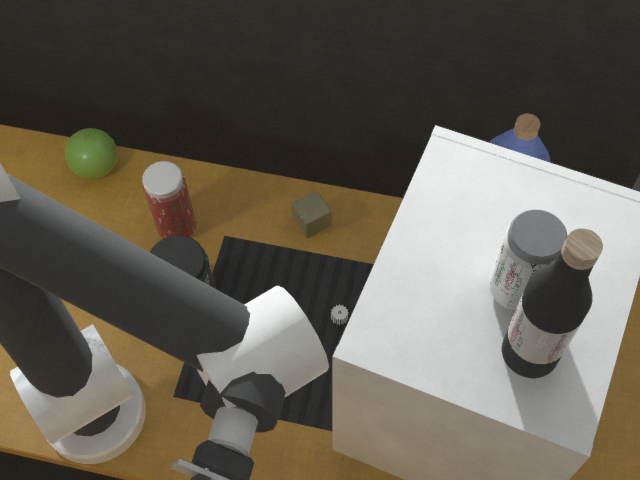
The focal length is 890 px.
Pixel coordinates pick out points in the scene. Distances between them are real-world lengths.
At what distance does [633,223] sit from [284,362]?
428 millimetres

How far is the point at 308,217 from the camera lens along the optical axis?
53.68 inches

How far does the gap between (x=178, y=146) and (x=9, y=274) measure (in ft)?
3.532

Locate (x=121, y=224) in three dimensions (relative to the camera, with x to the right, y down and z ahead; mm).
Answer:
(-316, -25, 1414)

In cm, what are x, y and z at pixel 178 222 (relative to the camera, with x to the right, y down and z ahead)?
(-21.4, -2.6, 134.3)

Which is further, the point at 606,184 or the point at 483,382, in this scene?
the point at 606,184

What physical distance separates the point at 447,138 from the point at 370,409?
1.096 feet

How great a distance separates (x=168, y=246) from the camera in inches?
49.26

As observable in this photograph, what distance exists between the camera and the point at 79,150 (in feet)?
4.587

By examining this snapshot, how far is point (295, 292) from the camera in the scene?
135.0 cm

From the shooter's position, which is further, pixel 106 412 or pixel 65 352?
pixel 106 412

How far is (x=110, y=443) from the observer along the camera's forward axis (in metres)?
1.204

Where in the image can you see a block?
(312,214)

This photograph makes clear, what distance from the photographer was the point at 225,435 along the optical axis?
34.85 inches

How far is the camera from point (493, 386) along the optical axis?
915mm

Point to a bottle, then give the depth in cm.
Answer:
[552,307], 78.9 cm

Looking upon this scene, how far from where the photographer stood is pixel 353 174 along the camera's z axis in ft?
6.246

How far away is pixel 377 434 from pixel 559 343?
329 mm

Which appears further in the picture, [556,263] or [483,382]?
[483,382]
